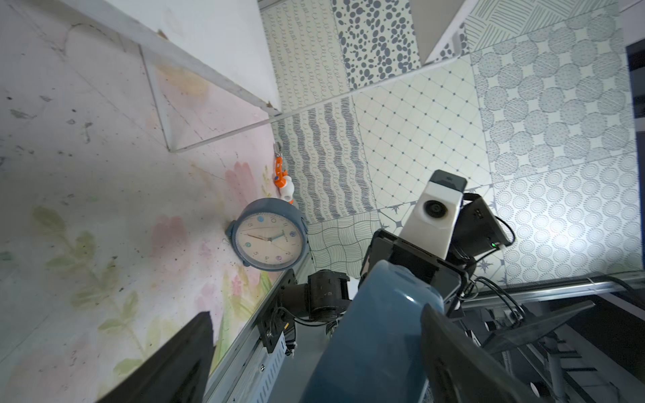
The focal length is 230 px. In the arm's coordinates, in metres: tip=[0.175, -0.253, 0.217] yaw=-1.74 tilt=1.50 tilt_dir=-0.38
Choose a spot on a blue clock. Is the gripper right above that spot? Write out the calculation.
Blue clock: at (267, 234)
Where the gripper would land: (3, 377)
Offset right in the image ≈ 0.148 m
Offset up in the image ≈ 0.213 m
Image right, in the arm's axes = (cos(yaw), sin(yaw)) = (cos(-1.74), sin(-1.74)) = (-0.168, -0.986)
Image up, in the arm's axes = (-sin(yaw), cos(yaw)) = (0.986, -0.168)
Move = offset right × image right + offset up × image up = 0.148 × (-0.168, -0.986) + 0.213 × (0.986, -0.168) = (0.185, -0.182) m
Target = tip + move = (0.175, -0.253) + (0.185, -0.182) = (0.360, -0.435) m
Length of the move = √(0.185² + (-0.182)²) = 0.260 m
Lined up (within 0.02 m)? 0.260 ≥ 0.02, so no
